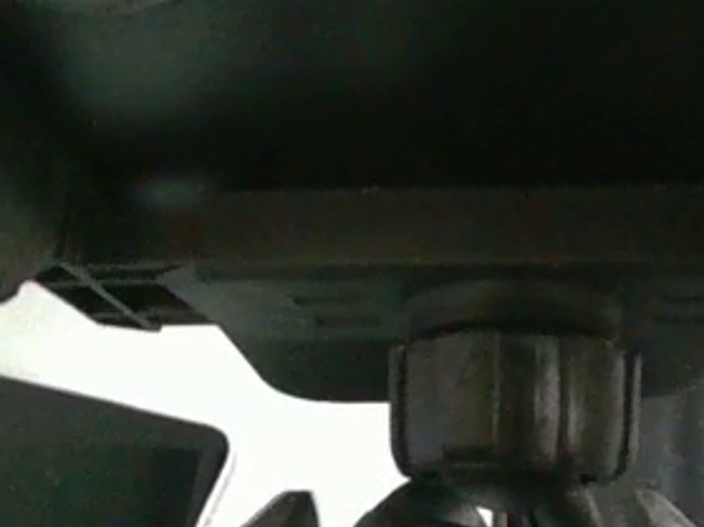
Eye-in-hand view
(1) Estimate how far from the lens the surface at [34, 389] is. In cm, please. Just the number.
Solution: 38.0
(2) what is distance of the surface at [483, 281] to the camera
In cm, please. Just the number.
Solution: 10.5
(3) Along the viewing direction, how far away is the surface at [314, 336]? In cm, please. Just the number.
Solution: 12.2
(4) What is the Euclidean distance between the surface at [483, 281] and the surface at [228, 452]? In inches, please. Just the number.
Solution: 10.2
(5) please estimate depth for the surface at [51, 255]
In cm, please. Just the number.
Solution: 10.8
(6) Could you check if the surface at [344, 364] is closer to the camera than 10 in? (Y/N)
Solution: Y
